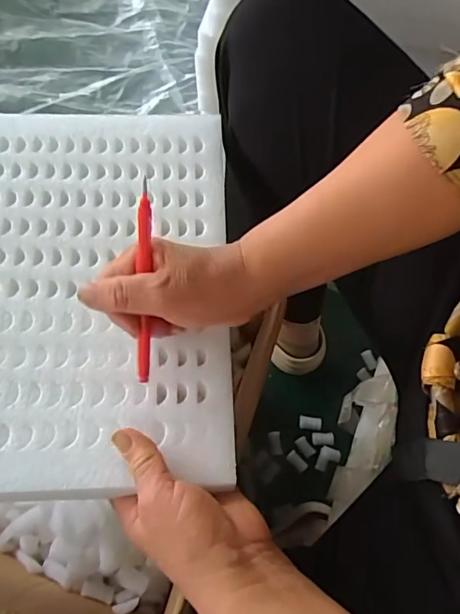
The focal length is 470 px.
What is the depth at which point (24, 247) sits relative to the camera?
15.52 inches

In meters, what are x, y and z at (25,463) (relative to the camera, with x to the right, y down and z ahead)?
(-0.136, 0.104, 0.310)

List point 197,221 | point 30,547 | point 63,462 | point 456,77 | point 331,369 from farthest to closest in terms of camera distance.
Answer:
point 331,369 → point 30,547 → point 197,221 → point 63,462 → point 456,77

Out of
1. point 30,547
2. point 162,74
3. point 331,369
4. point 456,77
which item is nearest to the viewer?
point 456,77

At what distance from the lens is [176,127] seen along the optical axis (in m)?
0.452

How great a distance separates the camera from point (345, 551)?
503 mm

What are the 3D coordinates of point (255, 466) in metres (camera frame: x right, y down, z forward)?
(0.036, 0.226, 0.661)

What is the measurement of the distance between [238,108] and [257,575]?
0.359m

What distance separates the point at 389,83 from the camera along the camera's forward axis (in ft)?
1.279

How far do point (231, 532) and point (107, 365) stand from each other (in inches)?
5.87

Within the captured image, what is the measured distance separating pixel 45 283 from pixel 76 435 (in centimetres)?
13.1

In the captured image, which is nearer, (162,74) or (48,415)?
(48,415)

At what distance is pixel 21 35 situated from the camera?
0.999 meters

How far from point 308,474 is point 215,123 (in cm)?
48.0

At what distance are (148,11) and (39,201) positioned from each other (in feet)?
2.784

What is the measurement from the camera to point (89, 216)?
1.350 ft

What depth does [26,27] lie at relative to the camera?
1014 mm

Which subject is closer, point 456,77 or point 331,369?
point 456,77

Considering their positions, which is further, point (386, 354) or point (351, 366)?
point (351, 366)

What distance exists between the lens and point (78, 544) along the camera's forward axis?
422 millimetres

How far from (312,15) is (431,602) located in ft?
1.813

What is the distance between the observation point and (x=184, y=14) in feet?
3.476

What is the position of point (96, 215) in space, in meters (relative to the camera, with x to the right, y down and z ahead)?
(-0.118, -0.080, 0.412)
